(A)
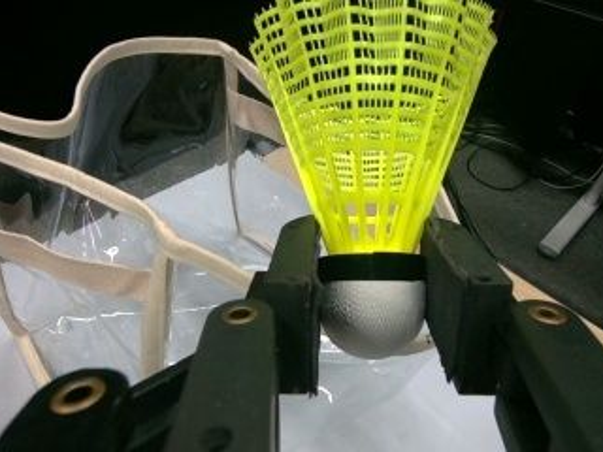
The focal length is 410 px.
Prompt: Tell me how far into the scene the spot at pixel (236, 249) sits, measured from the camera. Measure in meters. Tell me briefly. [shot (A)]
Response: Around 0.443m.

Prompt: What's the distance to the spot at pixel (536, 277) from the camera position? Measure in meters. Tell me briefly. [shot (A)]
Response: About 1.215m.

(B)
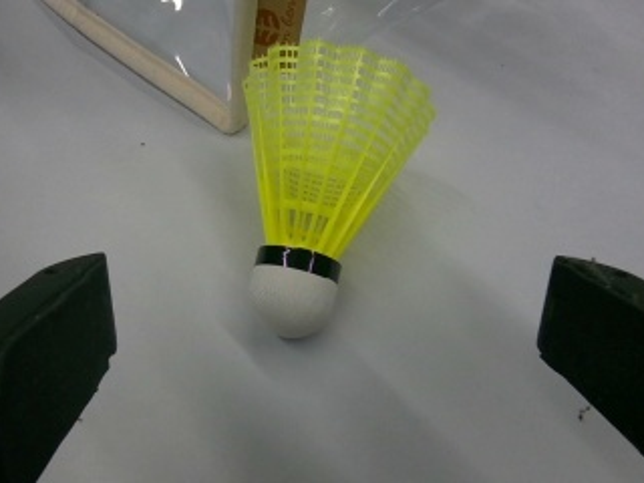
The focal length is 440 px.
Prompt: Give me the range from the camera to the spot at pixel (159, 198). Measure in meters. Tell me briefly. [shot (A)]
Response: Roughly 0.494m.

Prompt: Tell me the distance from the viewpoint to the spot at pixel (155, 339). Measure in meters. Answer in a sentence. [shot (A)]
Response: I'd estimate 0.194m.

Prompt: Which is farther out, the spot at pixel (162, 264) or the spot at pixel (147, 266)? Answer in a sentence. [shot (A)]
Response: The more distant is the spot at pixel (147, 266).

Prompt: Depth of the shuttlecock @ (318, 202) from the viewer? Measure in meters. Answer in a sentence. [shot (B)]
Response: I'd say 0.126m.

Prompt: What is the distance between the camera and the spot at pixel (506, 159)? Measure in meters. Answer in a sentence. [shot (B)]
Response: It's about 0.184m away.

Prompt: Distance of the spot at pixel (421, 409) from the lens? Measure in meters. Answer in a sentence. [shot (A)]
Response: It's 0.323m away.

